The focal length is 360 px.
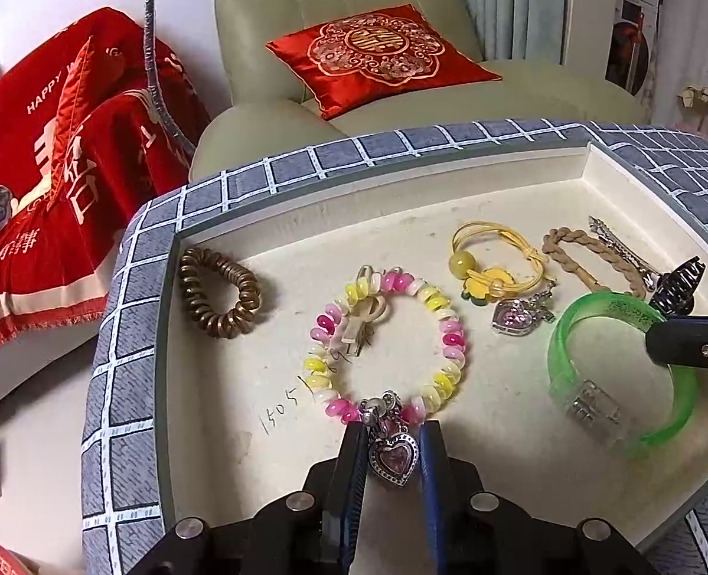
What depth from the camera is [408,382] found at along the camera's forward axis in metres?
0.139

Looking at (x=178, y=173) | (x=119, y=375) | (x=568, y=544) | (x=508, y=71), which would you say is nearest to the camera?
(x=568, y=544)

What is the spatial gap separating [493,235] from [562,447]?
0.122 meters

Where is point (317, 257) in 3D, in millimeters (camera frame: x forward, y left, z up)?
(200, 20, 17)

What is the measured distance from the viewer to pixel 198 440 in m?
0.125

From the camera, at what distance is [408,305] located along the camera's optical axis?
0.545 feet

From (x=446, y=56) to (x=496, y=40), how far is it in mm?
469

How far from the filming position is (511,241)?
7.26 inches

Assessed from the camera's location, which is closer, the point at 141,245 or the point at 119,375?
the point at 119,375

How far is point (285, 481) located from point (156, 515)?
64 millimetres

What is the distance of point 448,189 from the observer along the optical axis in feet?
0.715

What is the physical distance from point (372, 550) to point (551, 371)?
0.098 m

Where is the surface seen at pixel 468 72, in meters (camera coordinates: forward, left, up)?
(0.691, -0.237, 0.494)

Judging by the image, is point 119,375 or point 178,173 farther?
point 178,173

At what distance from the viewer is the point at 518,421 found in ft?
0.395

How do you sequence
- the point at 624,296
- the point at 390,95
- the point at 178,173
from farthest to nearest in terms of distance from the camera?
the point at 390,95 → the point at 178,173 → the point at 624,296

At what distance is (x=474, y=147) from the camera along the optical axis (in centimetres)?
28.8

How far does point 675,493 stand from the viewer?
84 mm

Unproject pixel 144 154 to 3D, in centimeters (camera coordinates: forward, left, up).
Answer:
(57.2, 39.5, 26.0)

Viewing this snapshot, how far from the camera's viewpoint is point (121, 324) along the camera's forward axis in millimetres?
188

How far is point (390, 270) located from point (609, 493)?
0.143 m

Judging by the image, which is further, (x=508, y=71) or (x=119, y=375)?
(x=508, y=71)

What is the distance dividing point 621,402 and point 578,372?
2.4 cm
